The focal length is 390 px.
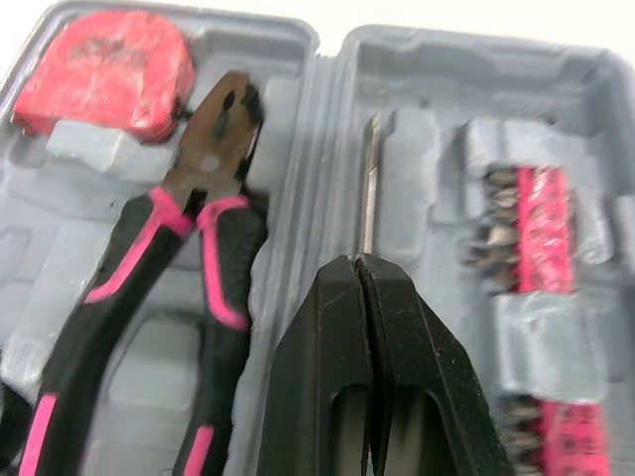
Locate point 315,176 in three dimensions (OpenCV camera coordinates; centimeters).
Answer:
(-0.1, -2.1, 13.9)

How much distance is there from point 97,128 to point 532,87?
0.573 ft

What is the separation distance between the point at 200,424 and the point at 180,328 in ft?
0.097

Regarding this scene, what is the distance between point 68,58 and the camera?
0.152 meters

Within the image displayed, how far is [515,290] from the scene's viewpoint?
12.8cm

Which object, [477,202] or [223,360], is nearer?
[223,360]

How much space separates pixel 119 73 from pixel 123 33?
2.0cm

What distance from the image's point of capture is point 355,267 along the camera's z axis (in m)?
0.093

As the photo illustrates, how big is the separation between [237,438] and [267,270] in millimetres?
48

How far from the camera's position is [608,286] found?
13.0 cm

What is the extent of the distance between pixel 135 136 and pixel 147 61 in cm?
3.1

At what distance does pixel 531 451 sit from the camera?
0.354 feet

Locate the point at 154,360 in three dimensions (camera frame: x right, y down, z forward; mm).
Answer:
(-49, 37, 117)

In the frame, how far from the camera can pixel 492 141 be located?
0.496 feet

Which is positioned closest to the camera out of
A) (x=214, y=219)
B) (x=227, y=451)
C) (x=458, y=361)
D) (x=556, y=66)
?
(x=458, y=361)

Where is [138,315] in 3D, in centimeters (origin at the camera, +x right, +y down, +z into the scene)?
(-5.6, 2.5, 12.2)

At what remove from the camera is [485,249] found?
13.3cm

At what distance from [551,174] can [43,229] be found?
7.14 inches

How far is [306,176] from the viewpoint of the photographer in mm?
138

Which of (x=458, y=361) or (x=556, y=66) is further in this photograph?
(x=556, y=66)

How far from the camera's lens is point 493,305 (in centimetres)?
12.5

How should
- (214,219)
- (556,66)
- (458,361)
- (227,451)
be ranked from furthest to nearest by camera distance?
(556,66) > (214,219) > (227,451) > (458,361)

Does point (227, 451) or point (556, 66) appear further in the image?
point (556, 66)
